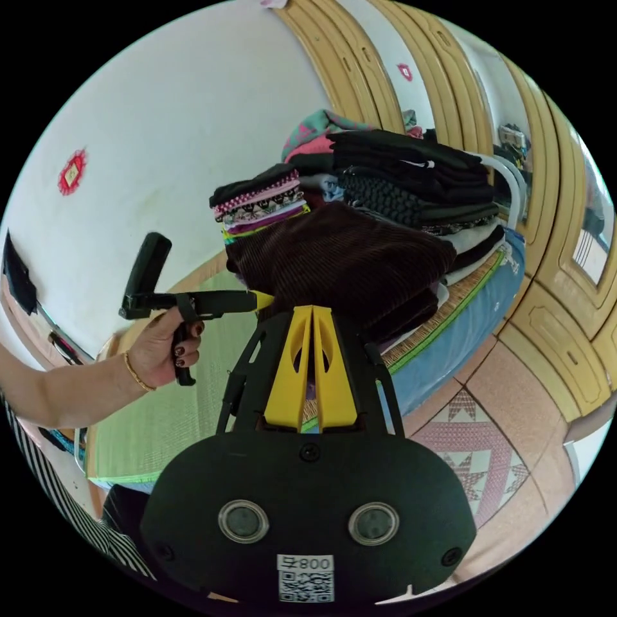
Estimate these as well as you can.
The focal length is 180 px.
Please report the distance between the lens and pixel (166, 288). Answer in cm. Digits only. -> 130.5
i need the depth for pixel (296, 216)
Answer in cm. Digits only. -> 63.0
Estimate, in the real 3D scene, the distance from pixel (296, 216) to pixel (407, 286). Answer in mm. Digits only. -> 531
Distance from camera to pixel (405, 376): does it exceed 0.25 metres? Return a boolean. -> True
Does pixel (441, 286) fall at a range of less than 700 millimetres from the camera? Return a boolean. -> True
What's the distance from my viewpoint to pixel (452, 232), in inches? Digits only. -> 15.5
